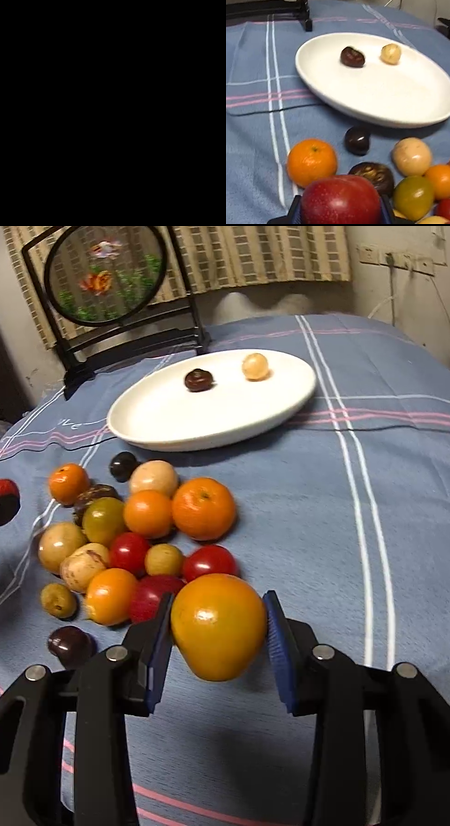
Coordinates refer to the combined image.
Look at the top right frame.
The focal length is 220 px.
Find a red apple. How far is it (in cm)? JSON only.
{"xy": [340, 212], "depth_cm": 9.6}
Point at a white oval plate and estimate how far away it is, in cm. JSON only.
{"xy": [394, 107], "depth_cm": 29.8}
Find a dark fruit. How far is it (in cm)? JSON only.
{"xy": [352, 57], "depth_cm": 34.1}
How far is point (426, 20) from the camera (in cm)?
121.4
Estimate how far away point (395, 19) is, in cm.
56.6
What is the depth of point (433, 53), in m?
0.457
